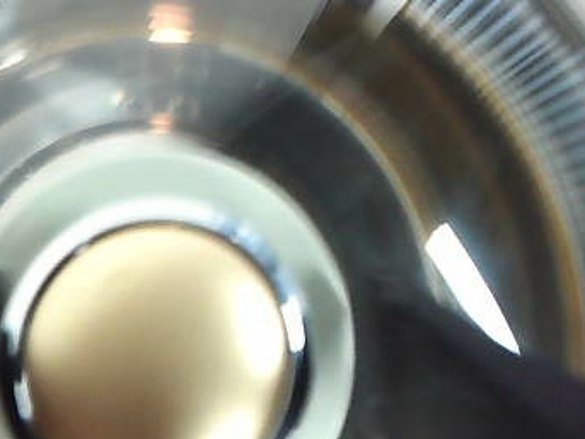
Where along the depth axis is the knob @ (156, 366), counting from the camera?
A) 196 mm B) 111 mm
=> B
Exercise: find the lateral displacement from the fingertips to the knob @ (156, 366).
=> left 4 mm
